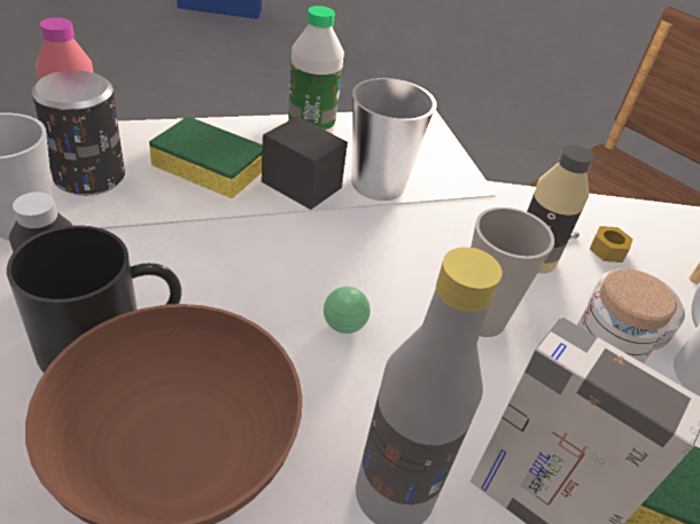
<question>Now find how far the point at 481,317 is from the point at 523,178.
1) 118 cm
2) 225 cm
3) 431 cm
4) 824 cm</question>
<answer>2</answer>
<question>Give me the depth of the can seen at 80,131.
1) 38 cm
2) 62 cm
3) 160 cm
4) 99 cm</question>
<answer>2</answer>
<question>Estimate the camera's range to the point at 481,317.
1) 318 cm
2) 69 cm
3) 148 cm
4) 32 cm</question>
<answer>4</answer>
